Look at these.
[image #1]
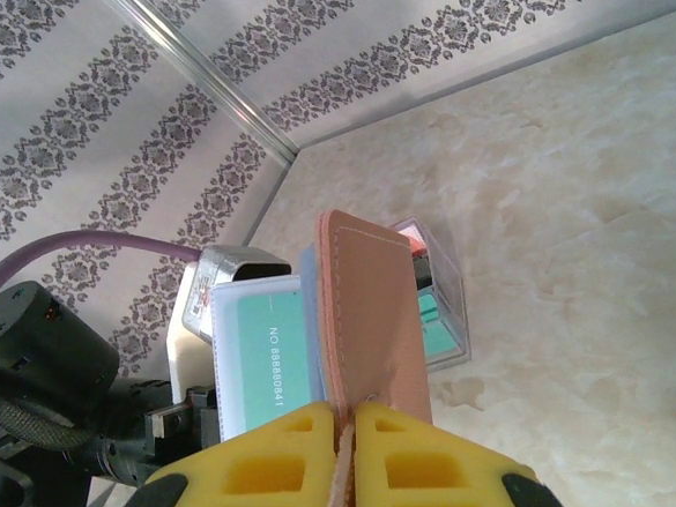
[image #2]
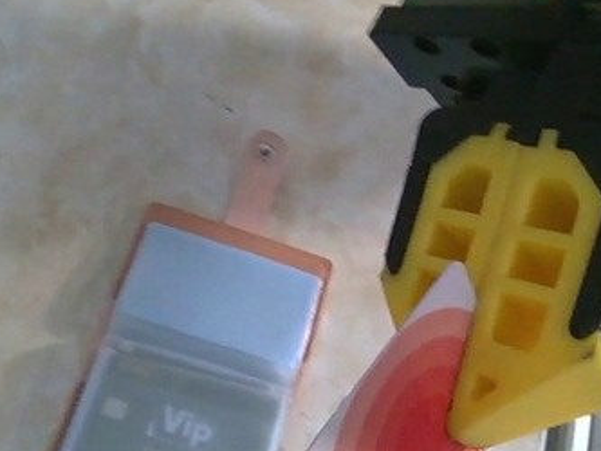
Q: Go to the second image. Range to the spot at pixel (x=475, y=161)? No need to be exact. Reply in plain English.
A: The camera is 6in from the spot at pixel (x=475, y=161).
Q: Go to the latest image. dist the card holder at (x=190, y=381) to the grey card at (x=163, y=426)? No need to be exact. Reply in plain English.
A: The distance is about 1in.
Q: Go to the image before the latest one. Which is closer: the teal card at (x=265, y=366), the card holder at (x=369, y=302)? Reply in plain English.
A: I'd say the card holder.
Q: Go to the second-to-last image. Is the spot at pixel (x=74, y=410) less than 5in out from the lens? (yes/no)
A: no
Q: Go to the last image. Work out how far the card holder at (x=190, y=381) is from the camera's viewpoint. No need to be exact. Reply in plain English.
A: About 13in from the camera.
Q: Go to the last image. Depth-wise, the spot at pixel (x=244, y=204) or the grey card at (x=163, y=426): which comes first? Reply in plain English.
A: Closer: the grey card at (x=163, y=426)
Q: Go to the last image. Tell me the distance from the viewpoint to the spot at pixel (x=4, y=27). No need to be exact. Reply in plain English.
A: Somewhere near 16in.
